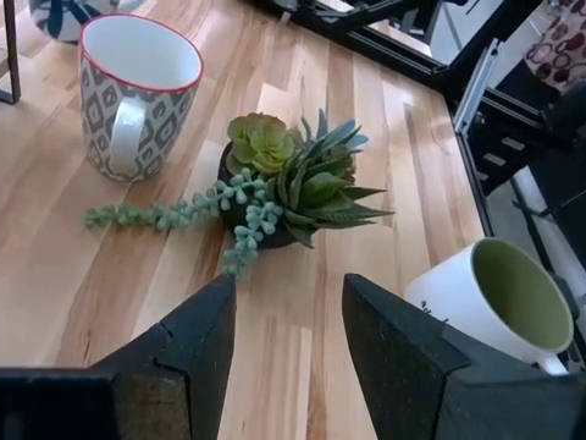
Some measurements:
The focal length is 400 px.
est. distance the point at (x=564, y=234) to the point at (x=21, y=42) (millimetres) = 2788
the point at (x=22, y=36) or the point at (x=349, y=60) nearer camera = point at (x=22, y=36)
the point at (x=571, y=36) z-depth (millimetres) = 2396
